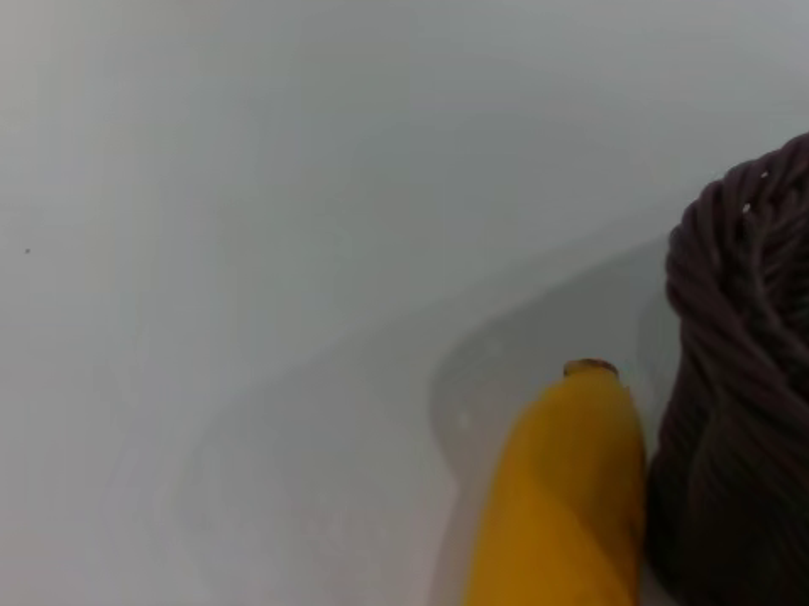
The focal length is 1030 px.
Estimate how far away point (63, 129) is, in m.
0.35
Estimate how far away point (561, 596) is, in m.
0.23
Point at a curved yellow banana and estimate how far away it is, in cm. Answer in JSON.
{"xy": [555, 539], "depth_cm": 23.6}
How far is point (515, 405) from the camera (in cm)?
30.2
